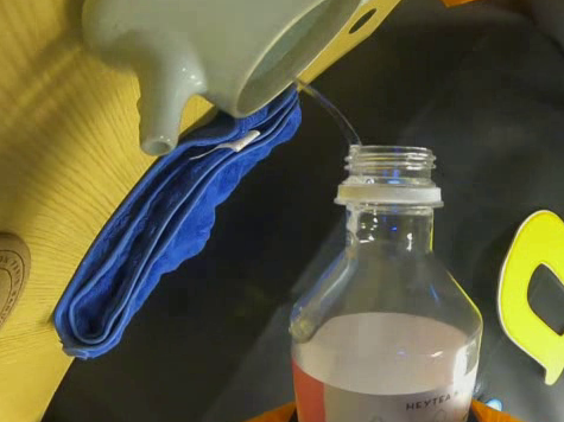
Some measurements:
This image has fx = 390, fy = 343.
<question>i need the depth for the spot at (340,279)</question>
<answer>99 millimeters</answer>
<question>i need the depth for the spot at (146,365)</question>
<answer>421 millimeters</answer>
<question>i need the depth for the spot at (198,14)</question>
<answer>75 millimeters</answer>
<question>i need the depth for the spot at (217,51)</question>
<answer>77 millimeters</answer>
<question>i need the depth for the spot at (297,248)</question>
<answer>507 millimeters</answer>
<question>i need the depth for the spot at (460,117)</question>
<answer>547 millimeters</answer>
